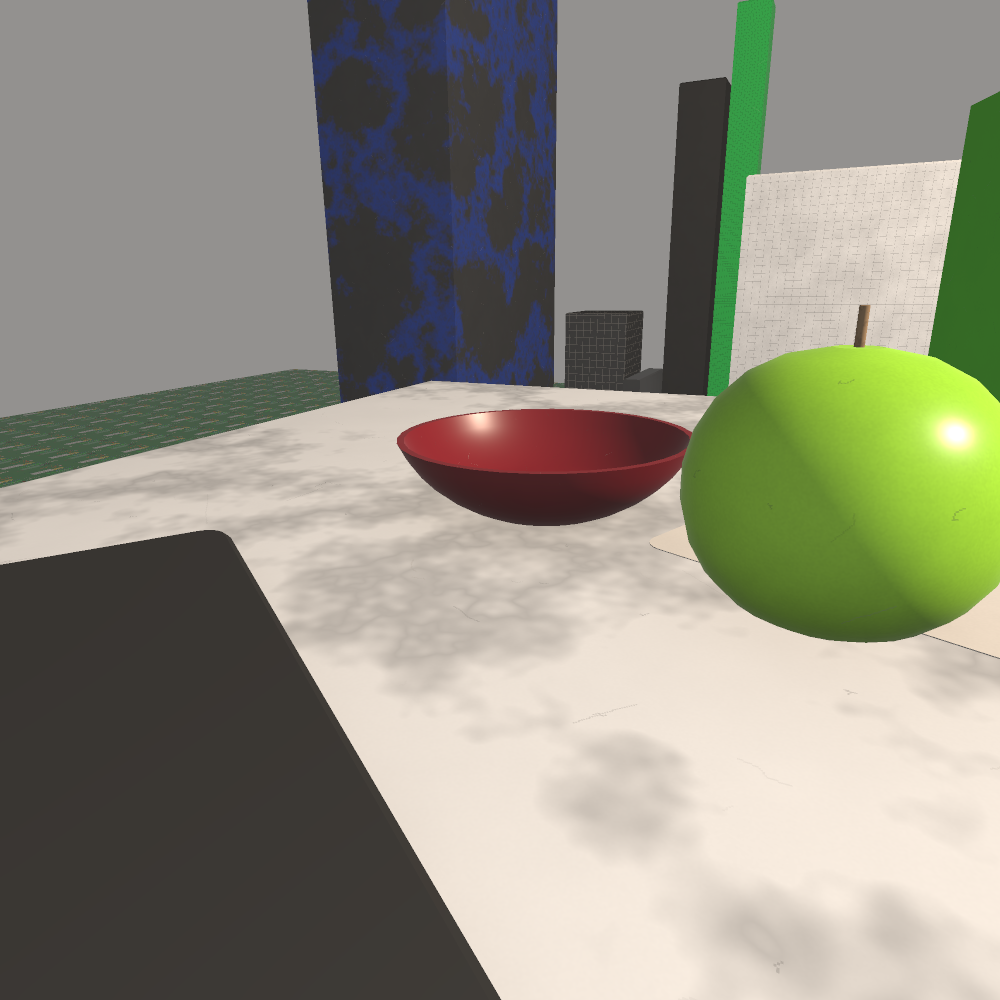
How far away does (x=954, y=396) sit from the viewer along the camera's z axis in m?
0.15

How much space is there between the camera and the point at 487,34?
4.834 ft

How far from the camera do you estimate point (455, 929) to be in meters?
0.09

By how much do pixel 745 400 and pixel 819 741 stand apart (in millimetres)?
80

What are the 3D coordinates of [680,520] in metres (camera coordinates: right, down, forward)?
(0.074, 0.008, 0.280)

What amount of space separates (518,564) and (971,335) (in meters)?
0.24

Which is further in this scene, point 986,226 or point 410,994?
point 986,226

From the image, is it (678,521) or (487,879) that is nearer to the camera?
(487,879)

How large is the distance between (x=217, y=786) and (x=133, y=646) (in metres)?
0.06

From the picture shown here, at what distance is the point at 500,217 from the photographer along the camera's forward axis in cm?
162.8

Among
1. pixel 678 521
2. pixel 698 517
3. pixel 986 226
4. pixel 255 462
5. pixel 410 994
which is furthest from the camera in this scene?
pixel 255 462

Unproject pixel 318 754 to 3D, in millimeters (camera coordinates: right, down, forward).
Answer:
(-33, 46, 125)

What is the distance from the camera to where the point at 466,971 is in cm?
8.5

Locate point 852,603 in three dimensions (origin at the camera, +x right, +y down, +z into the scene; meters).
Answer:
(0.080, 0.023, 0.155)

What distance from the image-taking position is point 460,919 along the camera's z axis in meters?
0.11

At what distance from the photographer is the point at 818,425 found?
0.15m

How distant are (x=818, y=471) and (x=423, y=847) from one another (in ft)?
0.36

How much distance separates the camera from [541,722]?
153mm

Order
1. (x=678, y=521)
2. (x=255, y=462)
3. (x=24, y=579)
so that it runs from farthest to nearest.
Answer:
(x=255, y=462) > (x=678, y=521) > (x=24, y=579)

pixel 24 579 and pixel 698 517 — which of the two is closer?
pixel 698 517

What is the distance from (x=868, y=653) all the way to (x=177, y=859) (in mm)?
164

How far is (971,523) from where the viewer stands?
0.477 feet

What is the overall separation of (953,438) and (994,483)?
13 millimetres
